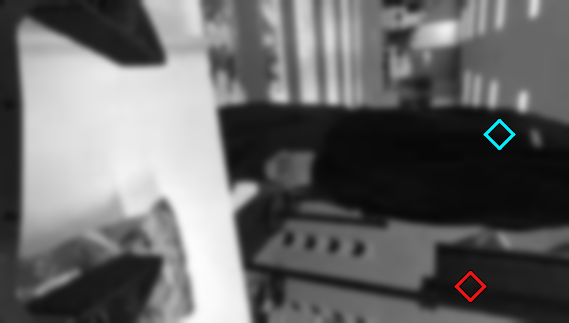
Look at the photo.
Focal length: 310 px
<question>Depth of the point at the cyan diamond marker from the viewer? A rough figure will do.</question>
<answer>0.7m.</answer>
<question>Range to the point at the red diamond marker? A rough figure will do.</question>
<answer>1.4m.</answer>
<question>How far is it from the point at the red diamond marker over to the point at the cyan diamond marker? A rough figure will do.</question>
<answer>1.0m.</answer>
